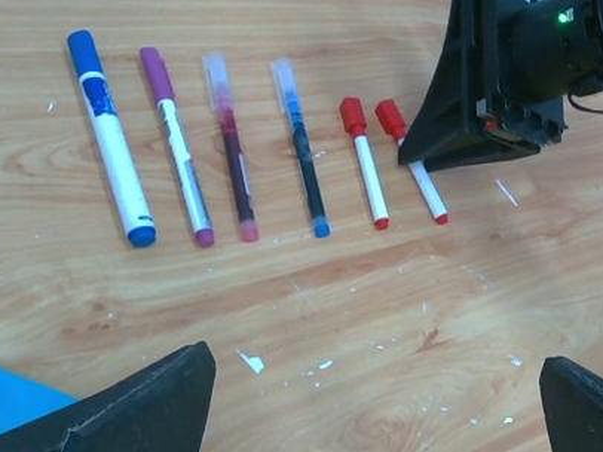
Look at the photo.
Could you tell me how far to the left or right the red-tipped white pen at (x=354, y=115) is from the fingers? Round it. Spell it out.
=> Two centimetres to the left
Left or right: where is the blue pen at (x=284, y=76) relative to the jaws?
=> Left
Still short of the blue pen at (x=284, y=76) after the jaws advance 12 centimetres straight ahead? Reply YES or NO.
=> YES
